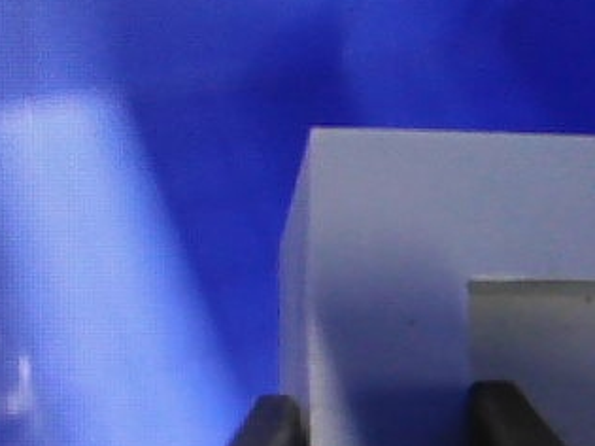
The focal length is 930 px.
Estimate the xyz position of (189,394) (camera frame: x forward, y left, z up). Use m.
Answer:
(0.320, 0.036, -0.058)

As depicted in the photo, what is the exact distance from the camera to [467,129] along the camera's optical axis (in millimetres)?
417

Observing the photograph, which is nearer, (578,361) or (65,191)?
(578,361)

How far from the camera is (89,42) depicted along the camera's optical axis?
34.6 cm

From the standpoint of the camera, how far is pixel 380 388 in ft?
0.372

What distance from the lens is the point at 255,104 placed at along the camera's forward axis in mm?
395

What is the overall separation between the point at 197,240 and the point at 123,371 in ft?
0.193

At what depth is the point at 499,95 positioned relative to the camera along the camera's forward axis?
0.428 metres

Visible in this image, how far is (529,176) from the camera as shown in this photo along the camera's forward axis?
0.393 feet

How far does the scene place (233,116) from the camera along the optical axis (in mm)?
390

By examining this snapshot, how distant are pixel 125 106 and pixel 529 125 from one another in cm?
18.1

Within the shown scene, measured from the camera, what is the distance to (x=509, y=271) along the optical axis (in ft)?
0.384

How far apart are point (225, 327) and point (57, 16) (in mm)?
123

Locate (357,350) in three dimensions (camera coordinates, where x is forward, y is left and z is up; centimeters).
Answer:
(11.4, -0.7, -1.6)

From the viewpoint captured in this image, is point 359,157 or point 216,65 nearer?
point 359,157

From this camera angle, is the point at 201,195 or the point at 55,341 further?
the point at 201,195

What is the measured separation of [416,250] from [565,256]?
19 millimetres

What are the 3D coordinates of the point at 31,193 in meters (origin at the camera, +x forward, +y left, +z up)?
(0.351, 0.097, 0.011)

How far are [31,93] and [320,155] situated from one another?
0.854ft

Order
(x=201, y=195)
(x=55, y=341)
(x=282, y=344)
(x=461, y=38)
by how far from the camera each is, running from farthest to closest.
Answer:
1. (x=461, y=38)
2. (x=201, y=195)
3. (x=55, y=341)
4. (x=282, y=344)

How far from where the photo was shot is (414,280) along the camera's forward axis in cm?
11.6

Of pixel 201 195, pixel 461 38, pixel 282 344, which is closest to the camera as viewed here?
pixel 282 344
